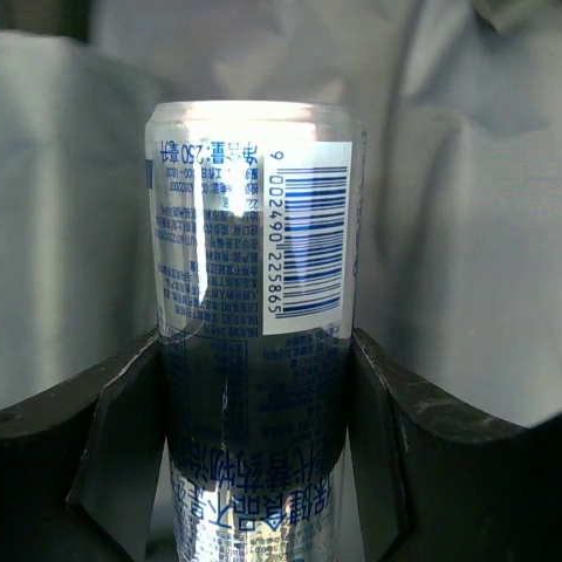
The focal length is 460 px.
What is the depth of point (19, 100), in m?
0.173
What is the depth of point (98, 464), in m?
0.083
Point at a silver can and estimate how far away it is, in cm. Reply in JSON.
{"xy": [252, 282], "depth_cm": 9.7}
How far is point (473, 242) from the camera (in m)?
0.177
